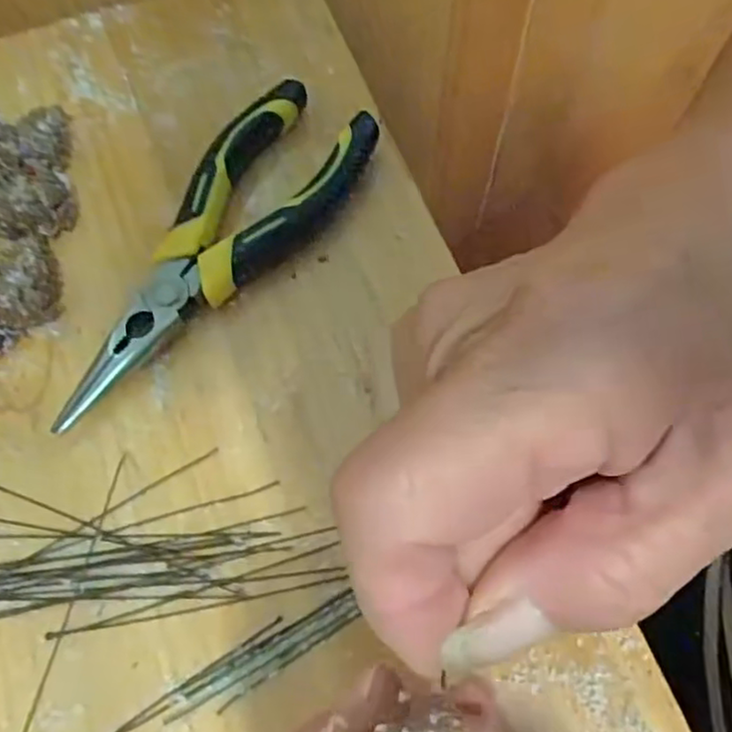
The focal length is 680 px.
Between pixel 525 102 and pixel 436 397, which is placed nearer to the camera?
pixel 436 397

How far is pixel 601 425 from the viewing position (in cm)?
10.0

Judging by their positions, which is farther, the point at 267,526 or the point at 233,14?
the point at 233,14

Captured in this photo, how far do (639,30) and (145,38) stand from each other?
48.0 cm

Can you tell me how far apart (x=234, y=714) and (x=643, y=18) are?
2.068 ft

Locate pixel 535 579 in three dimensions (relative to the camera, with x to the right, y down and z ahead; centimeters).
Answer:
(2.9, 3.6, 11.4)

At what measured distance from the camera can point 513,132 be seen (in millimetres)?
690

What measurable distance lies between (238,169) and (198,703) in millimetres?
192

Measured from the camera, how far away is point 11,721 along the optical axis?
7.94 inches

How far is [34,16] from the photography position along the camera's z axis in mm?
574

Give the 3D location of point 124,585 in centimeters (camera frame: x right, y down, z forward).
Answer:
(-7.7, 7.0, 21.5)

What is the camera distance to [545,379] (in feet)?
0.325

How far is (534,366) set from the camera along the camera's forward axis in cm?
10.0

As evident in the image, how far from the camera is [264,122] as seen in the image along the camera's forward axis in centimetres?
27.1

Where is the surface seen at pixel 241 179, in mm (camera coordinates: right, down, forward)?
(-50, -75, 270)

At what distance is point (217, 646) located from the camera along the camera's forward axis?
0.209 metres

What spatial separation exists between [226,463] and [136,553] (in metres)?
0.040

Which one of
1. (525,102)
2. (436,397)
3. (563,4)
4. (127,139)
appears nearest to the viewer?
(436,397)

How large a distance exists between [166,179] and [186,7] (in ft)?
0.322

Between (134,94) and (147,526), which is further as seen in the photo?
(134,94)

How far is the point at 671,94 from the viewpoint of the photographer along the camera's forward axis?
674 mm

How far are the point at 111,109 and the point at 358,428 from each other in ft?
0.587

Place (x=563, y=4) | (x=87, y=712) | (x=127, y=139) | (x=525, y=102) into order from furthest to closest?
1. (x=525, y=102)
2. (x=563, y=4)
3. (x=127, y=139)
4. (x=87, y=712)
